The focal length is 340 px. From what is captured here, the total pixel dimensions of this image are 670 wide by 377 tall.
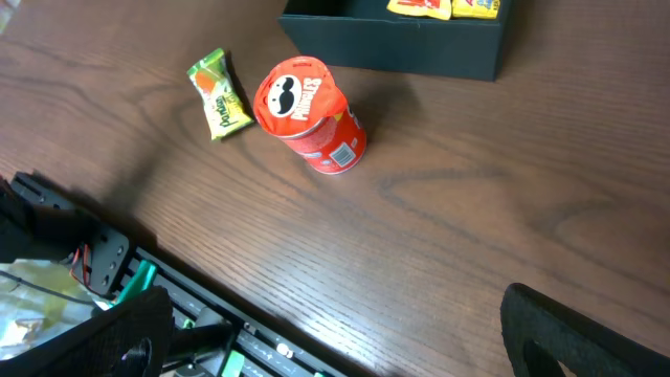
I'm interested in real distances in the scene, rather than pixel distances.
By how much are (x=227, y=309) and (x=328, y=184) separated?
15.6 cm

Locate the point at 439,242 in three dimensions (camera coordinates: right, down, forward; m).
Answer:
(0.093, 0.048, 0.295)

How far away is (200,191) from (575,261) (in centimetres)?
37.7

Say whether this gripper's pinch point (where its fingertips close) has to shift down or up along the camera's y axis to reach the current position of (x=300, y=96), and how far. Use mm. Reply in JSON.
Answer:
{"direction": "up", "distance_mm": 106}

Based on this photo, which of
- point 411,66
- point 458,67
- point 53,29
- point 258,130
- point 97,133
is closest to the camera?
point 458,67

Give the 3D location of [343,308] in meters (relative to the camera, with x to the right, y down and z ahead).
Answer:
(0.011, 0.111, 0.309)

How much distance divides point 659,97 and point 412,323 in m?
0.266

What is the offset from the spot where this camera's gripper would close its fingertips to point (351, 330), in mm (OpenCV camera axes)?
(17, 93, 207)

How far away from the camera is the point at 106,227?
0.401m

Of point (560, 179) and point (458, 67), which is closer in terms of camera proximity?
point (560, 179)

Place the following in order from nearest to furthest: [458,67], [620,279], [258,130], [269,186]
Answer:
[620,279] → [458,67] → [269,186] → [258,130]

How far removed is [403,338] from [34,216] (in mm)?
394

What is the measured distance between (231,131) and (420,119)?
21.2 centimetres

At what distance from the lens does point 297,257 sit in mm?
338

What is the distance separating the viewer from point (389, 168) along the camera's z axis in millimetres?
329

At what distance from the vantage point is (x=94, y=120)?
1.683 feet

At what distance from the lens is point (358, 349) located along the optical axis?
295 mm

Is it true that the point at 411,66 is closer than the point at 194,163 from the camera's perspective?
Yes

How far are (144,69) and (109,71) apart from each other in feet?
0.264

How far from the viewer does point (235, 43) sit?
1.474 feet

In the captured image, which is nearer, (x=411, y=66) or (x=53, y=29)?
(x=411, y=66)

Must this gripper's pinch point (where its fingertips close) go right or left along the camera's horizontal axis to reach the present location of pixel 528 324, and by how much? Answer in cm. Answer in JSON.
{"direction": "right", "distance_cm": 4.8}

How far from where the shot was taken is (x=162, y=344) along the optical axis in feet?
0.297

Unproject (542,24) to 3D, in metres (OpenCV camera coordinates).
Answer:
(0.197, -0.152, 0.314)

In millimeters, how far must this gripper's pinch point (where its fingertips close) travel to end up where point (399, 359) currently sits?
224

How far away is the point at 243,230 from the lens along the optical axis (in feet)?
1.209

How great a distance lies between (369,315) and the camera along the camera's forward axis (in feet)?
0.984
